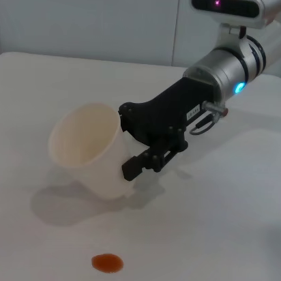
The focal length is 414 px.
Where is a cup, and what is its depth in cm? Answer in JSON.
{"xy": [83, 149], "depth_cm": 42.6}
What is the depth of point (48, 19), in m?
0.895
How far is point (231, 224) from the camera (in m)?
0.418
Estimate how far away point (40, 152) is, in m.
0.535
